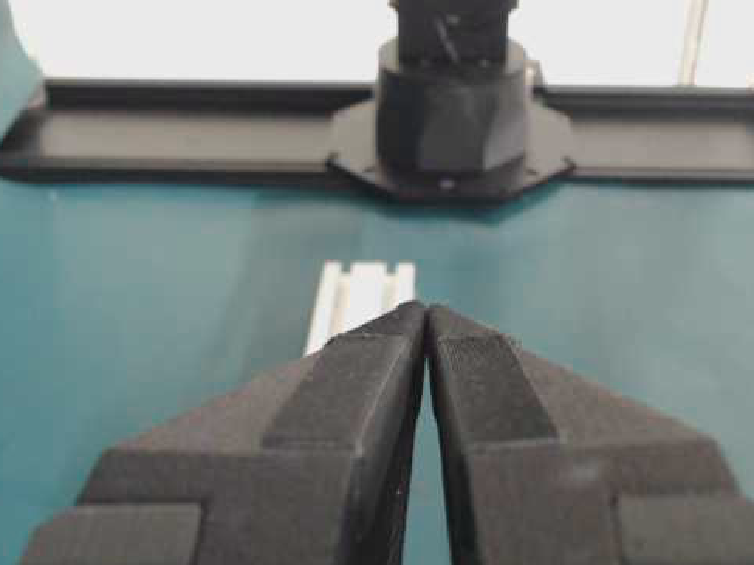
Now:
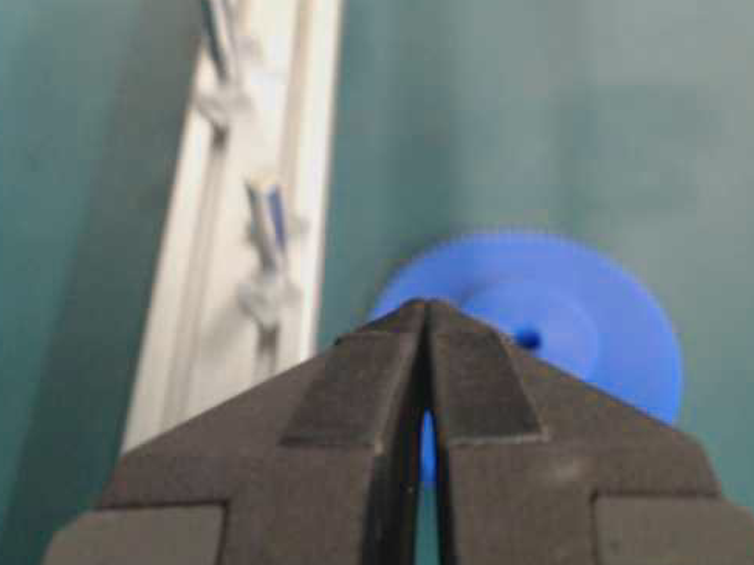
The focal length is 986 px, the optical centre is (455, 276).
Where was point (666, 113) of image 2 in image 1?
hidden
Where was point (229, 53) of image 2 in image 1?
hidden
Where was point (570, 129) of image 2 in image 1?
hidden
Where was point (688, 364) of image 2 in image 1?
out of view
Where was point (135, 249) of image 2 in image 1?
out of view
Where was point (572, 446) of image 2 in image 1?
on the gripper
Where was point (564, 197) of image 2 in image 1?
hidden
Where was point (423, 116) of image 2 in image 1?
hidden
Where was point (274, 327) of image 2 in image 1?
out of view
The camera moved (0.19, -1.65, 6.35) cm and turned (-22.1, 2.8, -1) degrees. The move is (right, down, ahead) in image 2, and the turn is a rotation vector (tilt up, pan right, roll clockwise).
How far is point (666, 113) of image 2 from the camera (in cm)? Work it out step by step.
In image 1: hidden, so can't triangulate
Depth ≈ 48.8 cm
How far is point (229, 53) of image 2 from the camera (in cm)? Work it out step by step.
In image 1: hidden, so can't triangulate
Depth ≈ 42.2 cm
